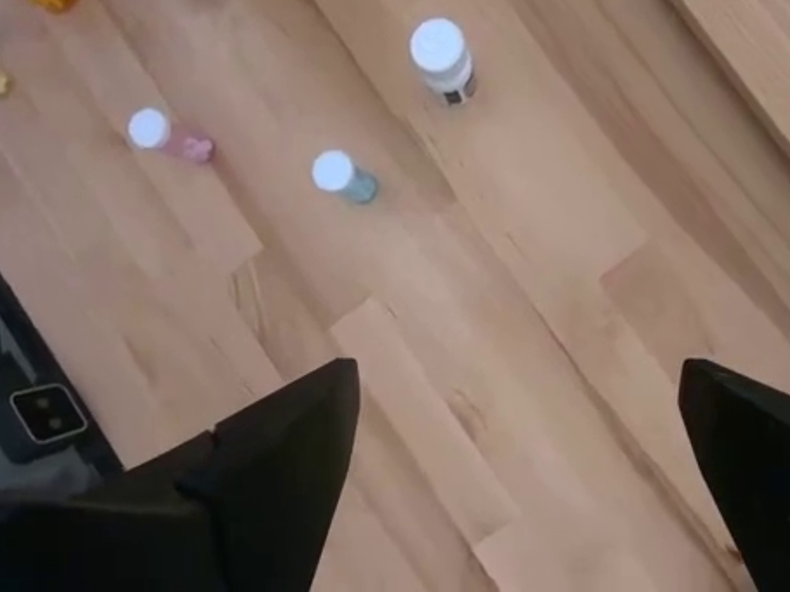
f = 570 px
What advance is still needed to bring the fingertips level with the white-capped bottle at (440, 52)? about 27.4cm
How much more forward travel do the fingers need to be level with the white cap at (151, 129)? about 28.7cm
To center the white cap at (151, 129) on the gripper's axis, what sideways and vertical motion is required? left 22.2cm and up 2.2cm
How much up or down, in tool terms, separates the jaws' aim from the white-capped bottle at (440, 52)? up 6.7cm
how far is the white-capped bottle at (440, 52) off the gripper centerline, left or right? left 3.0cm
